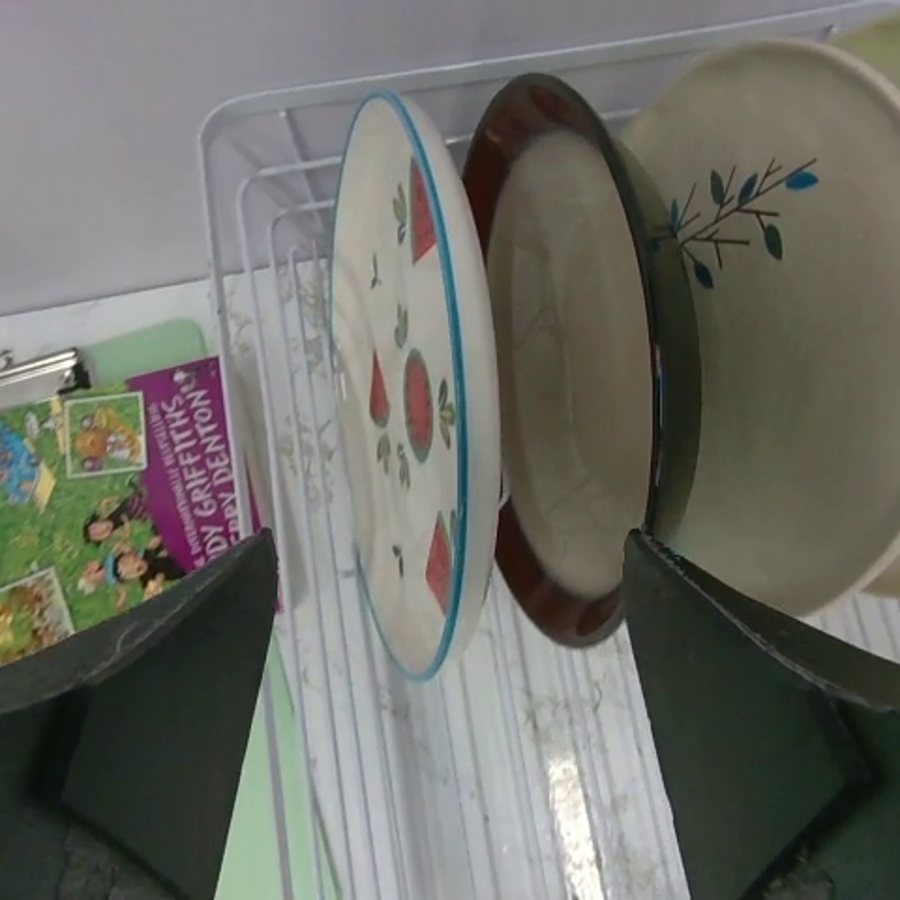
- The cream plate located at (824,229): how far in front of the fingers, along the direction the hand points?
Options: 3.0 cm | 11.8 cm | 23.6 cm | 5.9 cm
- 11.8 cm
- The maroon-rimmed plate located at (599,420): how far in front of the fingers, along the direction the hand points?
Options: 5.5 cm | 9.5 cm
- 9.5 cm
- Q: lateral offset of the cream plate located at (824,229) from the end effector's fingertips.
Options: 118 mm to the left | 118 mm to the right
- 118 mm to the right
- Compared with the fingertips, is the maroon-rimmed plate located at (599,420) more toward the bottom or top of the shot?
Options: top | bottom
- top
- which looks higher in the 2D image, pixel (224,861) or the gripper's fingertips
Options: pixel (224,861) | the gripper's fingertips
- the gripper's fingertips
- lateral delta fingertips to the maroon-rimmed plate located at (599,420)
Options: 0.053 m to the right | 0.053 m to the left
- 0.053 m to the right
